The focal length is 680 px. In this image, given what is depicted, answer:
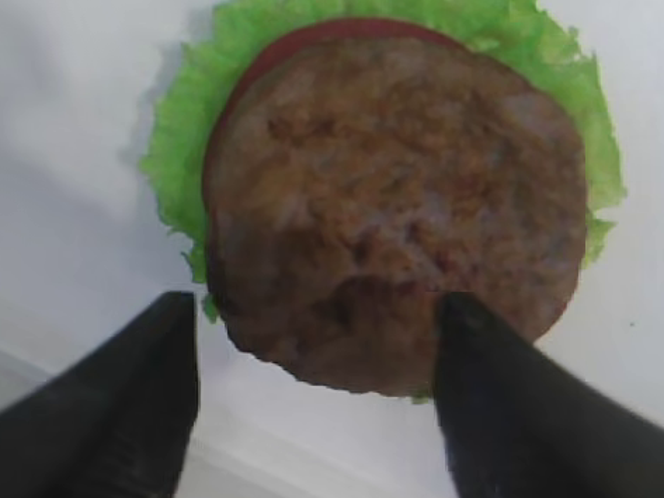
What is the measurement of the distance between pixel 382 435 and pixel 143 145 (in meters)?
0.119

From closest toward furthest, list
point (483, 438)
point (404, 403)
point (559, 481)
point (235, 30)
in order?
point (559, 481)
point (483, 438)
point (235, 30)
point (404, 403)

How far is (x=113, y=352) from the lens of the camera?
94 millimetres

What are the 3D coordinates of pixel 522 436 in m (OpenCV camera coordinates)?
(0.022, 0.021, 0.080)

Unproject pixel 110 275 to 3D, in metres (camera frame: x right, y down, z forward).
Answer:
(-0.070, 0.008, 0.218)

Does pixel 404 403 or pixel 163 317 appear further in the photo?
pixel 404 403

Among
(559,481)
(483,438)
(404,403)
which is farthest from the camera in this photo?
(404,403)

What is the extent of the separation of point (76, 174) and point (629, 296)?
0.171m

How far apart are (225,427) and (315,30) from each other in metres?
0.130

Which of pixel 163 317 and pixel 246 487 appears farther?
pixel 246 487

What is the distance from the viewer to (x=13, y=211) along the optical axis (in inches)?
8.44

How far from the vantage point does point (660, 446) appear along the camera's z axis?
0.073 meters

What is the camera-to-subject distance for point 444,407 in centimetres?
11.7

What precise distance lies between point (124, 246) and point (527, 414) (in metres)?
0.162

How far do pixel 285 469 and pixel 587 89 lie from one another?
0.150 metres

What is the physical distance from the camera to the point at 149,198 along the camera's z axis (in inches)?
8.27

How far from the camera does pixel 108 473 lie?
78 mm

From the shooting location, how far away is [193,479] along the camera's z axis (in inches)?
9.18

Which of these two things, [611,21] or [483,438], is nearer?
[483,438]

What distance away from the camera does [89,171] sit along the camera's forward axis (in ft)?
0.687

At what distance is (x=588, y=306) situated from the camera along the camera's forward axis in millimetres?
210

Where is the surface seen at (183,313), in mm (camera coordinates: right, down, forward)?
(-23, 10, 108)
